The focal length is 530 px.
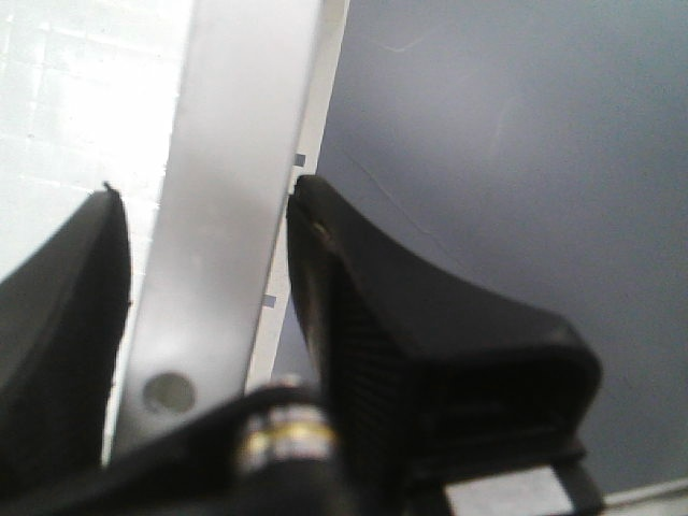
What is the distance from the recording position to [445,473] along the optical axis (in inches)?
2.48

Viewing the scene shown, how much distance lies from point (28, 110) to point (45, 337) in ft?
0.711

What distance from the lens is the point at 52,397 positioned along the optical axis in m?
0.073

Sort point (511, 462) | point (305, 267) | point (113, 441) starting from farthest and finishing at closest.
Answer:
point (305, 267) > point (113, 441) > point (511, 462)

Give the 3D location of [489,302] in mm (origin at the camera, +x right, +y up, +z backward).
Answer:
(20, -9, -73)

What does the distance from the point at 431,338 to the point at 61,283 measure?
0.057m

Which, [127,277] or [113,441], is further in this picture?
[127,277]

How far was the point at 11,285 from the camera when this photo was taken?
8.1 centimetres

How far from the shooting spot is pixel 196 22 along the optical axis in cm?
9.0

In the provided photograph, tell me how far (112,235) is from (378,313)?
0.062m

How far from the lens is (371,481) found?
73mm

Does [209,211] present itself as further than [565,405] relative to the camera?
Yes

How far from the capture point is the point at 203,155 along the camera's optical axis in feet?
0.310

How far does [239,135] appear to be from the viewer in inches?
3.75

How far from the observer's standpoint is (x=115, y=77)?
0.248 meters

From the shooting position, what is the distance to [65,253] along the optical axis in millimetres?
90

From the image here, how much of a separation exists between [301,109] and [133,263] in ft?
0.618

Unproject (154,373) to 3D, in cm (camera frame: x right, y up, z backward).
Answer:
(-3.1, -2.2, -8.8)

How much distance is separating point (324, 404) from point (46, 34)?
9.75 inches

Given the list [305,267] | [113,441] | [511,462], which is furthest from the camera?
[305,267]

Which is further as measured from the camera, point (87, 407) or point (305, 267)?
point (305, 267)

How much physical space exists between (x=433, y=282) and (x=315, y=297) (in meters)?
0.034

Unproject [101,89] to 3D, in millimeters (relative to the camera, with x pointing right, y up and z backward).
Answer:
(-112, 70, -249)
